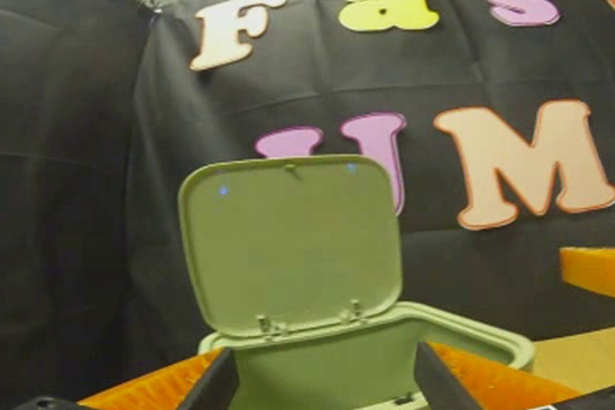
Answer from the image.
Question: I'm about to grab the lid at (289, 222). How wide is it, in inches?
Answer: About 7.7 inches across.

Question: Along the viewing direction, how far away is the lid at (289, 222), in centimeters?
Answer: I'd estimate 31.5 centimeters.

